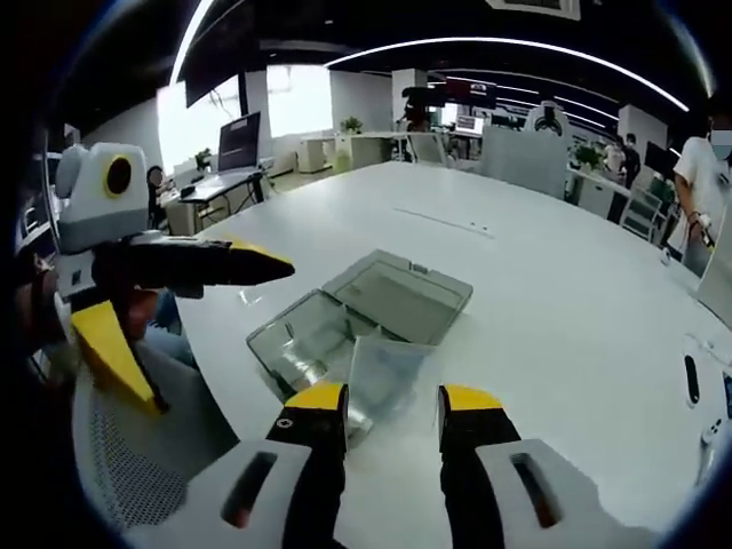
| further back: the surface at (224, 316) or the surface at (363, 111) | the surface at (363, 111) |
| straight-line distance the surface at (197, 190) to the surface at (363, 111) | 563.6cm |
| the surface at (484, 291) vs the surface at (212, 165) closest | the surface at (484, 291) |
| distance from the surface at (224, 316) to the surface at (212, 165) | 277.9cm |
